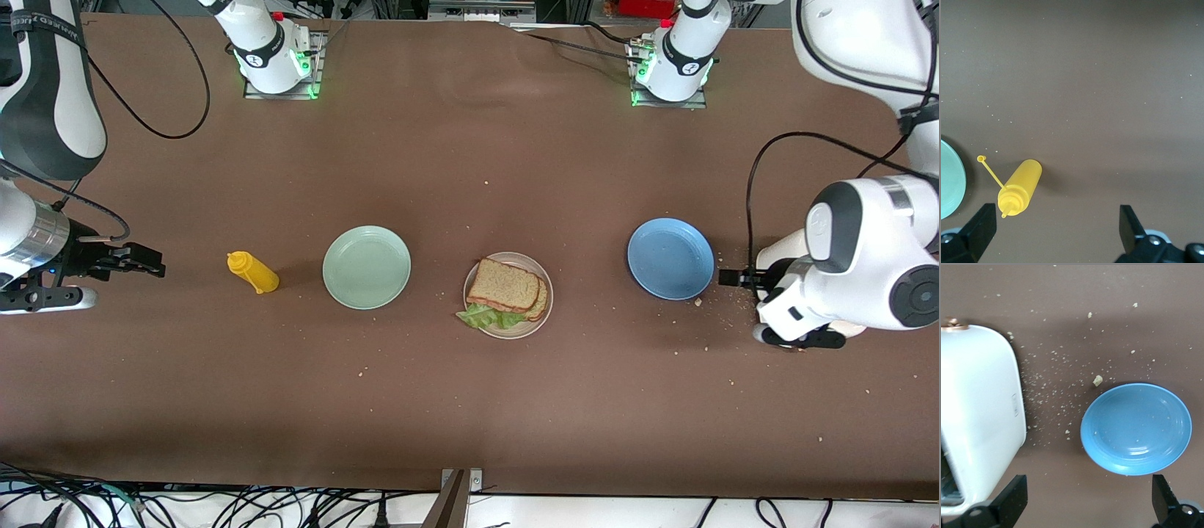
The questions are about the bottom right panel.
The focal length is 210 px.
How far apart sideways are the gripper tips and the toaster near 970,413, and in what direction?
Left by 136 millimeters
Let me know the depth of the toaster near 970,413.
231 millimeters
